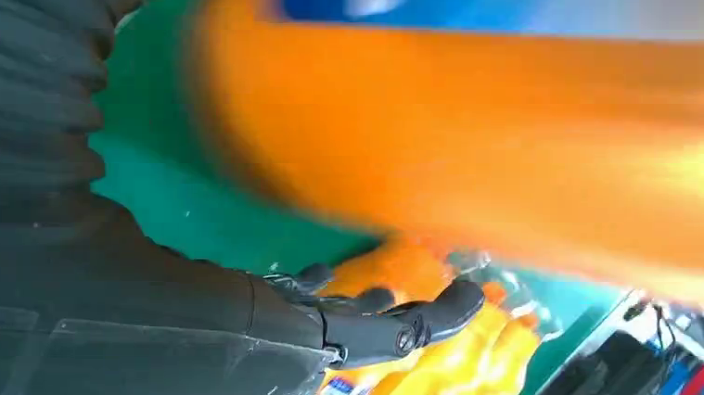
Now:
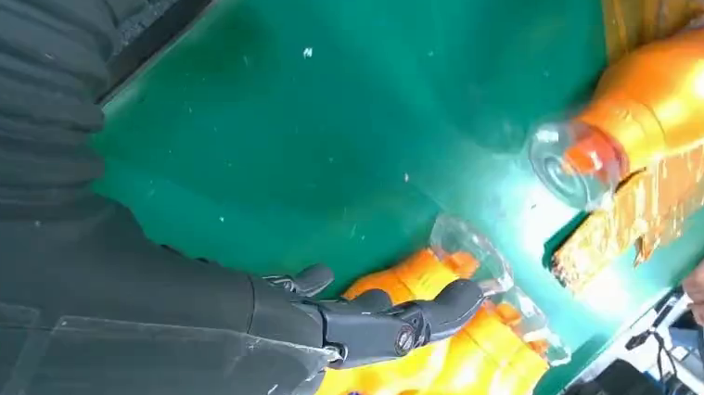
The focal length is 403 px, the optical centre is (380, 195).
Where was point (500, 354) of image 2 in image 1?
[488, 332]
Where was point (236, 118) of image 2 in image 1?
[190, 111]
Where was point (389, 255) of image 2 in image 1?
[366, 240]
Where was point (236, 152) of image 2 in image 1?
[194, 146]
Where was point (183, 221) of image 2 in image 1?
[147, 218]
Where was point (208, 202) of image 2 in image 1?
[171, 198]
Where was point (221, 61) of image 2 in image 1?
[166, 54]
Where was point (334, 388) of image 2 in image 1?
hidden
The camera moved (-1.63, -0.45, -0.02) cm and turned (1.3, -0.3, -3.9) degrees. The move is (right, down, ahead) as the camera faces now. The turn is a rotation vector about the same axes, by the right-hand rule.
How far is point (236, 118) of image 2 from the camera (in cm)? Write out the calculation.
Match in image 1: (190, 111)
Lens distortion: small
With the camera's turn undone = (190, 111) rotated by (-1.3, 0.3, 3.9) degrees = (199, 108)
Shift in x = 199 - 236 = -37 px
Pixels from centre = 199 - 380 = -181 px
Depth = (focal length * move right - pixels from centre * move ahead) / shift = (403 * (-1.63) - (-181) * (-0.02)) / (-37) = (-656.89 - 3.62) / (-37) = -660.51 / (-37) = 17.9 cm
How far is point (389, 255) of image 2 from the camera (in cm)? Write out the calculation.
Match in image 1: (366, 240)
Lens distortion: small
With the camera's turn undone = (366, 240) rotated by (-1.3, 0.3, 3.9) degrees = (365, 248)
Shift in x = 365 - 389 = -24 px
Pixels from centre = 365 - 380 = -15 px
Depth = (focal length * move right - pixels from centre * move ahead) / shift = (403 * (-1.63) - (-15) * (-0.02)) / (-24) = (-656.89 - 0.3) / (-24) = -657.19 / (-24) = 27.4 cm
